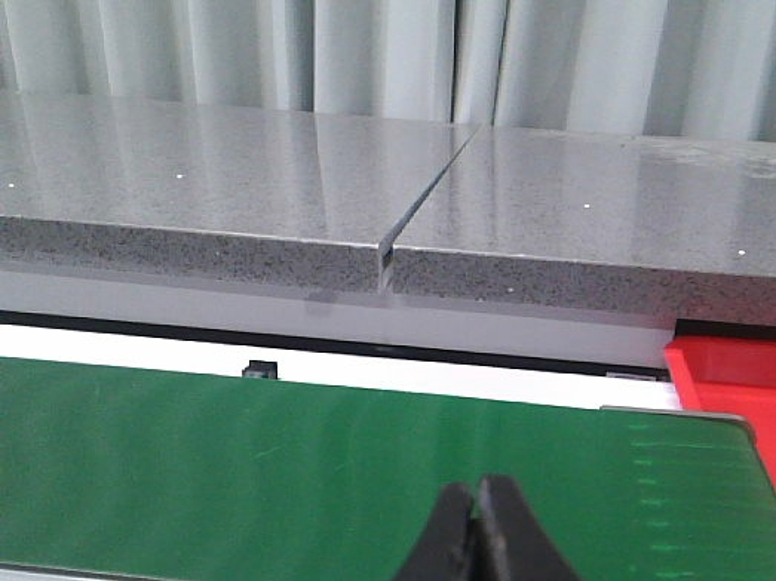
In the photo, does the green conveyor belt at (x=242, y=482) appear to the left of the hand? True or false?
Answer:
true
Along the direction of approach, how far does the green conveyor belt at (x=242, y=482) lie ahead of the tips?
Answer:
about 7 in
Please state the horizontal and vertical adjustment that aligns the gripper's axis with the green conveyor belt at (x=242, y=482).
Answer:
left: 4 in, down: 4 in
